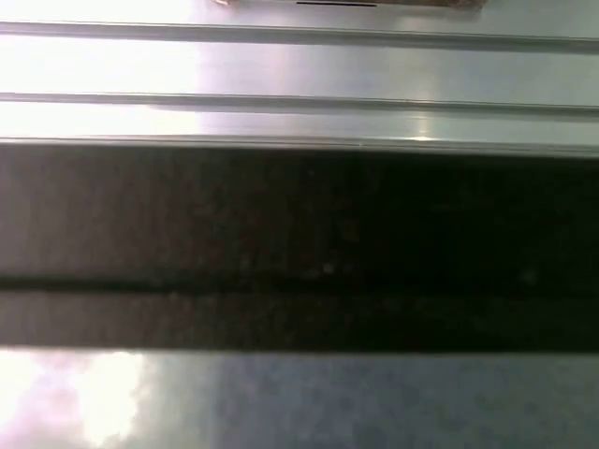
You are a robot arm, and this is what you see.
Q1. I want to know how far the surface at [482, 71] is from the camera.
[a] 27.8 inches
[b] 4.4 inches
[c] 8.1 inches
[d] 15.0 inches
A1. c

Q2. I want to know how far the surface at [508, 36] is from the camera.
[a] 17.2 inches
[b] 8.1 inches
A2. b

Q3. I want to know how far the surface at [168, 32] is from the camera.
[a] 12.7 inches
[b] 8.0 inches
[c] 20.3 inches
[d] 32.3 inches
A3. b

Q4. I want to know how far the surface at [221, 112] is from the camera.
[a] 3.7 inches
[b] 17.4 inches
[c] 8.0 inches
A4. c

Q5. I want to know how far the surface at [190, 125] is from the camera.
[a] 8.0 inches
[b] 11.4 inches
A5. a

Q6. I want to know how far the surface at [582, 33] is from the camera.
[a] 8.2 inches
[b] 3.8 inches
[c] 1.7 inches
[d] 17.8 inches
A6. a

